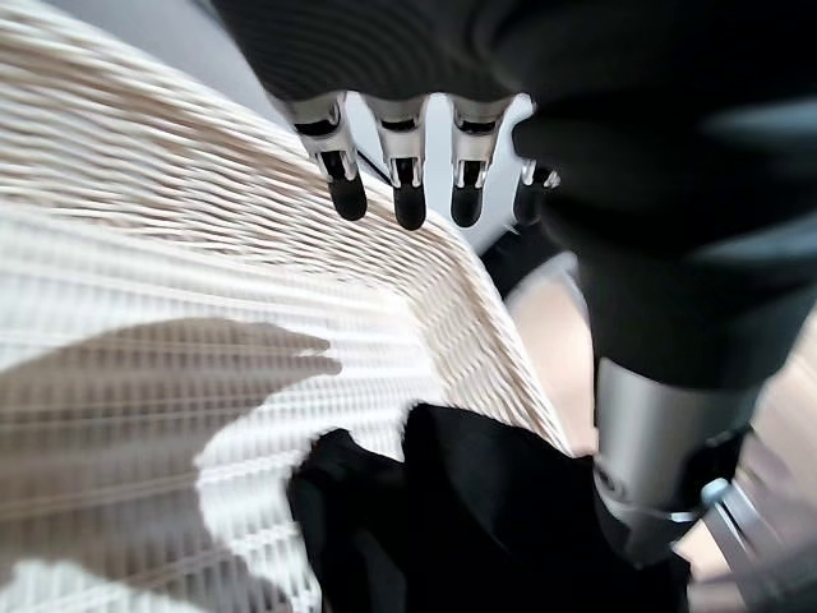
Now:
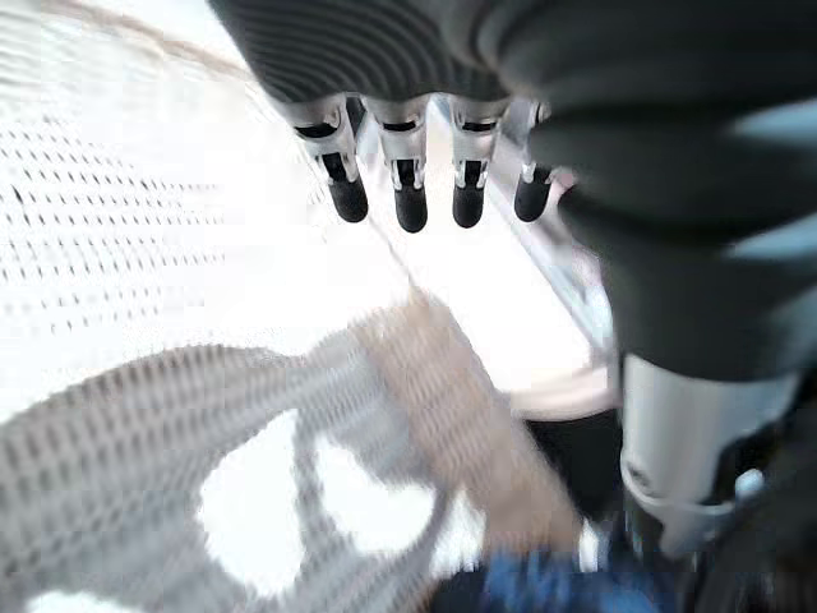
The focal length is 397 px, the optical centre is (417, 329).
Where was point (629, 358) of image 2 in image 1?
on the gripper
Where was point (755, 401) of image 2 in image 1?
on the gripper
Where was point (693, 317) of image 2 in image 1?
on the gripper
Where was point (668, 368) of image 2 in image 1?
on the gripper
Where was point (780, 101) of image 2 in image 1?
on the gripper
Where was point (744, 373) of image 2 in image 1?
on the gripper
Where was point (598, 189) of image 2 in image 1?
on the gripper
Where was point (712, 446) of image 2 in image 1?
on the gripper
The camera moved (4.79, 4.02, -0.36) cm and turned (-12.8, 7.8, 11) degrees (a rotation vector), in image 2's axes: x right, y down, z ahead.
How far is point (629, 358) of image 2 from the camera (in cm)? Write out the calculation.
Match in image 1: it moves with the camera, so can't triangulate
Depth by eye: about 7.0 cm
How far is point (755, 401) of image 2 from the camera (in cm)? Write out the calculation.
Match in image 1: it moves with the camera, so can't triangulate
Depth by eye: about 6.5 cm
